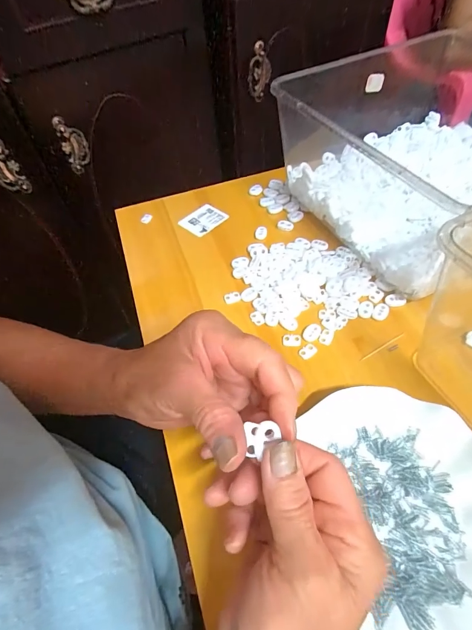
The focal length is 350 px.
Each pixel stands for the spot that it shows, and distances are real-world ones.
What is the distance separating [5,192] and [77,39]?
0.256m

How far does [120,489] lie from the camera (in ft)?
0.869

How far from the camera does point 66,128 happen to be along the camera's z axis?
583mm

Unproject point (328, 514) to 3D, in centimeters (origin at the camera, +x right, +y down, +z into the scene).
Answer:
(4.8, 10.3, 17.3)

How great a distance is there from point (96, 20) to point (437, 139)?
0.498m

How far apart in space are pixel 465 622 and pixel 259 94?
788mm

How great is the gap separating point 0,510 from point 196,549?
0.491 feet

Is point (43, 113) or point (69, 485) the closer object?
point (69, 485)

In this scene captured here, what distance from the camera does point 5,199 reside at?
0.599 metres

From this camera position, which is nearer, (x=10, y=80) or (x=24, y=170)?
(x=10, y=80)

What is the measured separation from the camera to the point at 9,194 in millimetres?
596

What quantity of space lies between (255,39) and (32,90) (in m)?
0.381

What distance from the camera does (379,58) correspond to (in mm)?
488

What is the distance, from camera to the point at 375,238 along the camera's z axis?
430 mm

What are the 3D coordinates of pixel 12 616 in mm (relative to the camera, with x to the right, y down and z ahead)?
(-102, 138, 152)

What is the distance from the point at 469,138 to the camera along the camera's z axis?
55.7 cm

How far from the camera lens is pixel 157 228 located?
506mm

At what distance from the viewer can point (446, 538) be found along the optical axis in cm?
24.7

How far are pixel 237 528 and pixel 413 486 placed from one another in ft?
0.520

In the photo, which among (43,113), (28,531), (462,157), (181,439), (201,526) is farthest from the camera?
(43,113)

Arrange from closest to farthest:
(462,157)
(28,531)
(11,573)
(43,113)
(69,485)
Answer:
1. (11,573)
2. (28,531)
3. (69,485)
4. (462,157)
5. (43,113)

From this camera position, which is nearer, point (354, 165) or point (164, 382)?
point (164, 382)

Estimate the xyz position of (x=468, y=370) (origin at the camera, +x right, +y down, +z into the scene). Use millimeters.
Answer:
(226, 55, 335)
